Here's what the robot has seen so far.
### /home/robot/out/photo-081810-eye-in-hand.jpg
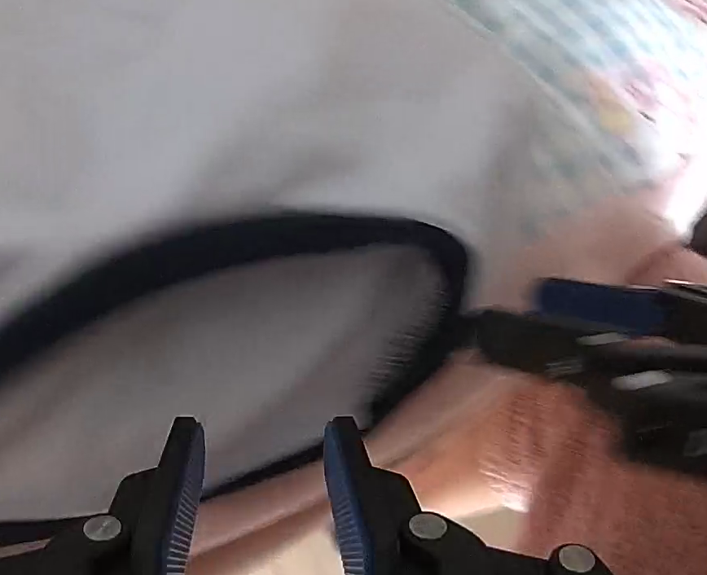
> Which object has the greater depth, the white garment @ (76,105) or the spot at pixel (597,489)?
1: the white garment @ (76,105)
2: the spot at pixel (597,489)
2: the spot at pixel (597,489)
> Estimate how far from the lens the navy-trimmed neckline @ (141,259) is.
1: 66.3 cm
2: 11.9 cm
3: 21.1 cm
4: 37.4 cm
2: 11.9 cm
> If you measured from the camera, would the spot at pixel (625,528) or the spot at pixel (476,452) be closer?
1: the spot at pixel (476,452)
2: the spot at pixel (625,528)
2: the spot at pixel (625,528)
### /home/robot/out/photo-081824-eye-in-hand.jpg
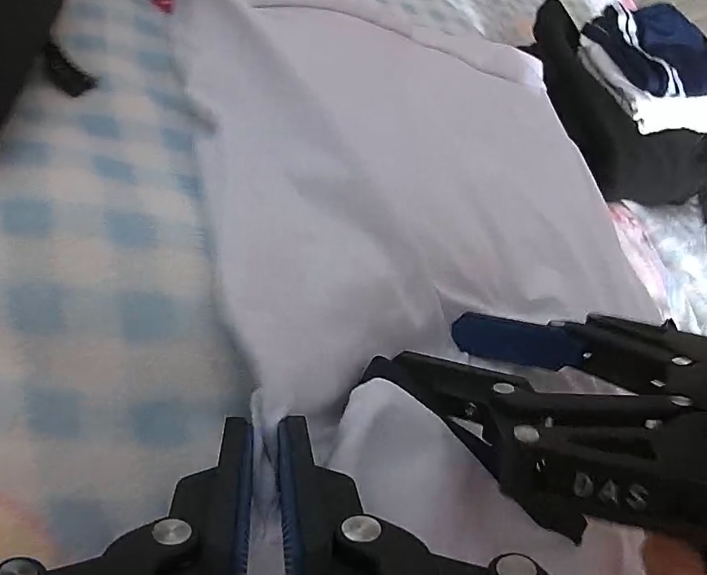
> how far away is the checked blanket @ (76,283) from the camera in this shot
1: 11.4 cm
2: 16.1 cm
1: 11.4 cm
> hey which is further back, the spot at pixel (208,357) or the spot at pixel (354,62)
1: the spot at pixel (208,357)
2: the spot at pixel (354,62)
2: the spot at pixel (354,62)
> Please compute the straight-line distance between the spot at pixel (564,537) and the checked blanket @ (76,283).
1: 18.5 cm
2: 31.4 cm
1: 18.5 cm
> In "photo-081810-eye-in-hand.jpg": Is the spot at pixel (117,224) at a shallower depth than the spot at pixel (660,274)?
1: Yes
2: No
1: Yes
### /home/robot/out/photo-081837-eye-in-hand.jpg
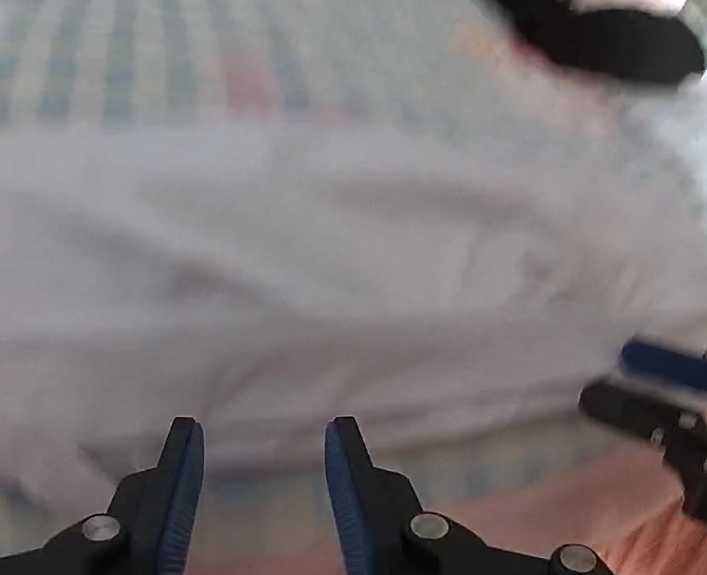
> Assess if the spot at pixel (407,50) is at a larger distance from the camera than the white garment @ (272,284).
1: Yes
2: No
1: Yes
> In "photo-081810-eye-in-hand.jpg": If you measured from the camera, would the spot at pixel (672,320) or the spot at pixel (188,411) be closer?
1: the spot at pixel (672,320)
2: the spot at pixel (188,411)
2: the spot at pixel (188,411)
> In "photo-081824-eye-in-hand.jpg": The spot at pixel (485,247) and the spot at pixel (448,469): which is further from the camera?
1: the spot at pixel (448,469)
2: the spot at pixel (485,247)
2: the spot at pixel (485,247)
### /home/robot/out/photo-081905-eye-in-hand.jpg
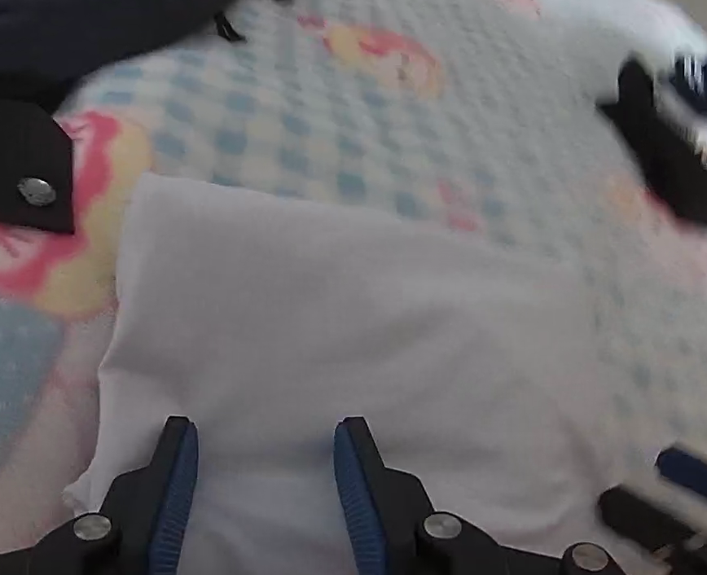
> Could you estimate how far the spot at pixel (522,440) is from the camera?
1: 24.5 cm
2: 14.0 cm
2: 14.0 cm
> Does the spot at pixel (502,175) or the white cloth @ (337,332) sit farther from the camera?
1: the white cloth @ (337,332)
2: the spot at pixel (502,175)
2: the spot at pixel (502,175)
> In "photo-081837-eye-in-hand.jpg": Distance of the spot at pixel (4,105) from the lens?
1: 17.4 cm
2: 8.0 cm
1: 17.4 cm
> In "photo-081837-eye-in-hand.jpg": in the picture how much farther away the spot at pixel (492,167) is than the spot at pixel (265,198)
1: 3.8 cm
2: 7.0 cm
2: 7.0 cm
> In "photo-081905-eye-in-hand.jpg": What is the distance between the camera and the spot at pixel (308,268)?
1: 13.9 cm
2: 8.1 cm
1: 13.9 cm
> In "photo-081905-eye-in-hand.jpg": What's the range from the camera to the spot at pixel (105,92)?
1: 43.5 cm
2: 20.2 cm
2: 20.2 cm
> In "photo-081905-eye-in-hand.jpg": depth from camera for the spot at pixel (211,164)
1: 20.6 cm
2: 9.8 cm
1: 20.6 cm
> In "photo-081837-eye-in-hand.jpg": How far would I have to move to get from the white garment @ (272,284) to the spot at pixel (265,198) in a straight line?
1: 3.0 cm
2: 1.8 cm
1: 3.0 cm
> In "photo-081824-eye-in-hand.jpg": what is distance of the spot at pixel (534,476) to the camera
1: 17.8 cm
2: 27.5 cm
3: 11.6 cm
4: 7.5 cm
3: 11.6 cm
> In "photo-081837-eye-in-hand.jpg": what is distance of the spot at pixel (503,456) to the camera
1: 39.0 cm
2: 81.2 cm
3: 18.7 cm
3: 18.7 cm
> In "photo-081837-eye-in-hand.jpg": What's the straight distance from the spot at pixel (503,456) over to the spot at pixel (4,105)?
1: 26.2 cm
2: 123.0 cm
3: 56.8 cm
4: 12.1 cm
1: 26.2 cm
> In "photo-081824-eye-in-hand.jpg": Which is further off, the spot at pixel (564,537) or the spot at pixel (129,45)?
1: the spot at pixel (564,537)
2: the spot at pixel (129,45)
2: the spot at pixel (129,45)
